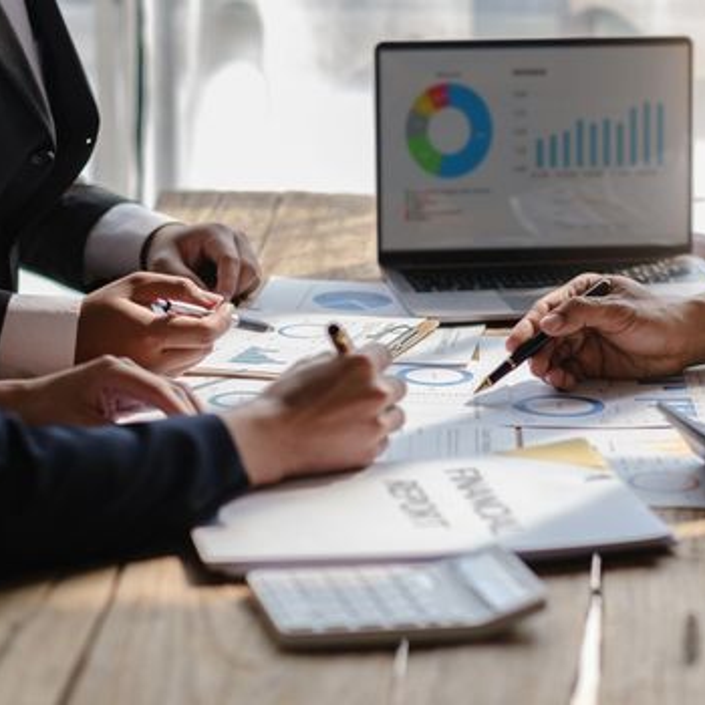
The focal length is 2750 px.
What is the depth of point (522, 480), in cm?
178.0
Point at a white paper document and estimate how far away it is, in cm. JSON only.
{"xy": [430, 516], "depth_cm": 171.8}
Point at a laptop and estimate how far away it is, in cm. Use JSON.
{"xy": [532, 170], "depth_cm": 244.7}
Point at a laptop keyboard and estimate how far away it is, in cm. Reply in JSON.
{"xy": [542, 274], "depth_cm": 239.9}
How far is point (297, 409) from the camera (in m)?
1.778
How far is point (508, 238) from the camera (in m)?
2.452
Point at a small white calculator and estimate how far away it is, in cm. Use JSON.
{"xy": [397, 601], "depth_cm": 161.2}
